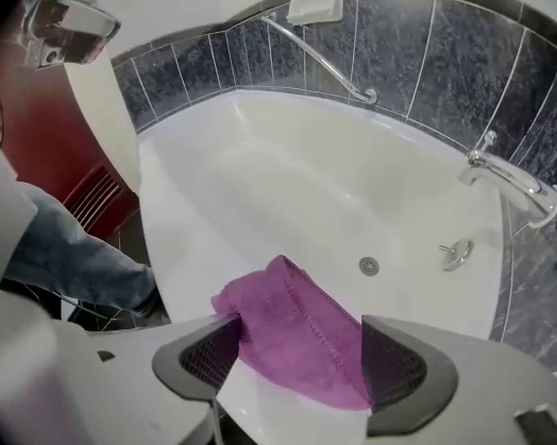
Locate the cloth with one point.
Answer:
(300, 322)

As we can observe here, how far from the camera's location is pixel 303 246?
565 millimetres

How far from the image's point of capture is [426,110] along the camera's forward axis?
0.304 metres

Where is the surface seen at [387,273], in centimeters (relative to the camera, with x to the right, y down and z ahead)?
(35.5, 16.6, 43.5)

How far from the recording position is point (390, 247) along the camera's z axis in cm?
48.2

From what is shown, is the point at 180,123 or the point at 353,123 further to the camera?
the point at 180,123

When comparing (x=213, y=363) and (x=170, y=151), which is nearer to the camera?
(x=213, y=363)

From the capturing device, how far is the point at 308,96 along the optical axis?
62.5cm

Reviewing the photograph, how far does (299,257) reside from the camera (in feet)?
1.789

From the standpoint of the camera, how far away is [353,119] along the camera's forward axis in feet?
1.618

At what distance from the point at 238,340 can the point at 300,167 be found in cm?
79.4

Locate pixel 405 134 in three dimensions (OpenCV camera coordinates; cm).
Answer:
(38.3, -28.8, 37.5)

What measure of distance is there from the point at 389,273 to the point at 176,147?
1251 mm

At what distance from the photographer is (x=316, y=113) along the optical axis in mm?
607

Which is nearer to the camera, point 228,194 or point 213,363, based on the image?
point 213,363

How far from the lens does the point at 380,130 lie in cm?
43.1

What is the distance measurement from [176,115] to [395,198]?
4.114 feet

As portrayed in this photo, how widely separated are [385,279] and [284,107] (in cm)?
88.9
